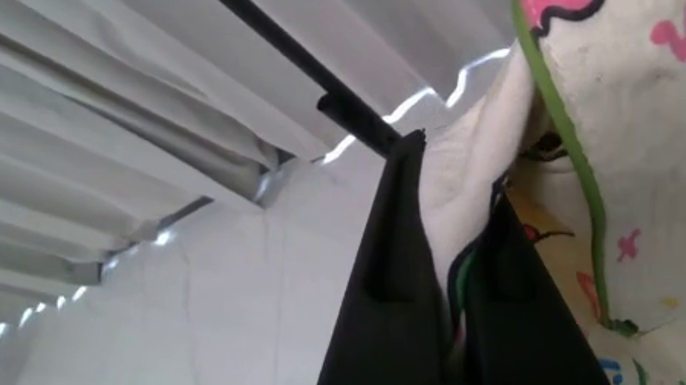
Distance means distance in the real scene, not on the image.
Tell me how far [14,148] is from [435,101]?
1383 mm

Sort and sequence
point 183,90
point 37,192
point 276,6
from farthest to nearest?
point 37,192, point 183,90, point 276,6

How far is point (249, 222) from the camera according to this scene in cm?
187.3

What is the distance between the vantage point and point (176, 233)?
2.164 metres

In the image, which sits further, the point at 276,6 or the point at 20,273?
the point at 20,273

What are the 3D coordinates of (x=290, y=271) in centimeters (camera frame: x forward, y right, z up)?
(165.1, -16.2, -25.6)

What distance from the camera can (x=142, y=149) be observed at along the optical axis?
64.16 inches

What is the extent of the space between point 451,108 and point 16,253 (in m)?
1.960

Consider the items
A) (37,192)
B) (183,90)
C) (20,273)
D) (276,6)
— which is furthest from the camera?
(20,273)

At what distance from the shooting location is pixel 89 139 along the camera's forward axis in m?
1.600

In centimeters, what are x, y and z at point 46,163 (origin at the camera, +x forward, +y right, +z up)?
(179.1, -101.0, 10.3)

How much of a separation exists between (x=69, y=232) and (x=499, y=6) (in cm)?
186.8

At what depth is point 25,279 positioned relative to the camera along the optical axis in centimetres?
235.7

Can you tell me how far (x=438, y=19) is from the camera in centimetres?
131.2

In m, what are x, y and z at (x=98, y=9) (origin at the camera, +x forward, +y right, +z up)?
(1.194, -0.572, 0.433)

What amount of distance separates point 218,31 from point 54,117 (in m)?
0.600

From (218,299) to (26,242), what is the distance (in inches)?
37.29

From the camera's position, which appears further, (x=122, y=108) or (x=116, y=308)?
(x=116, y=308)

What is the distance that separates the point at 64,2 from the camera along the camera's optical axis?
121.2 cm

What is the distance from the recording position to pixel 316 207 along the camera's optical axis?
5.484 ft

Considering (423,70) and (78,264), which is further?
(78,264)

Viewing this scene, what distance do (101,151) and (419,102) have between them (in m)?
1.032

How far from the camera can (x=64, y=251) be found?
228.8 cm
